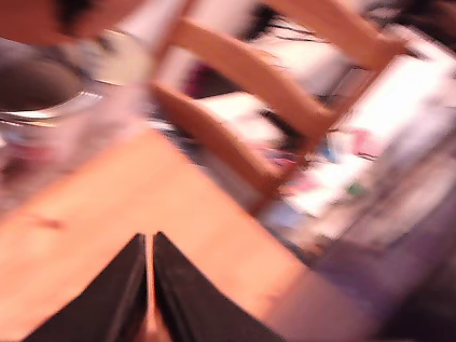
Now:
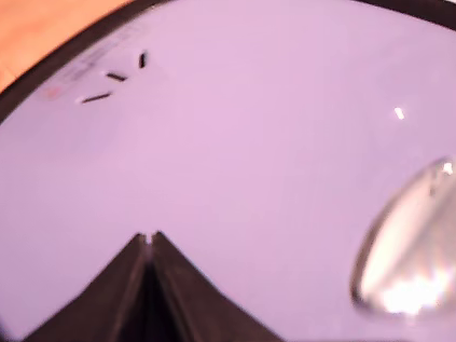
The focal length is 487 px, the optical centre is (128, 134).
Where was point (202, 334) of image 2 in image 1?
on the gripper
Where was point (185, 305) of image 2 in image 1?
on the gripper
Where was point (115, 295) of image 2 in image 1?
on the gripper
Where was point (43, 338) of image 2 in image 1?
on the gripper
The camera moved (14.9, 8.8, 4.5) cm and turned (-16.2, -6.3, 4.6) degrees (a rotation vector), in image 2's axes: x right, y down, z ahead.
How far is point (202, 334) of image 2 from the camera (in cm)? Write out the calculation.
Match in image 1: it moves with the camera, so can't triangulate
Depth by eye ≈ 8.1 cm
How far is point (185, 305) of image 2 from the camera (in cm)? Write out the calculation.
Match in image 1: it moves with the camera, so can't triangulate
Depth by eye ≈ 9.1 cm
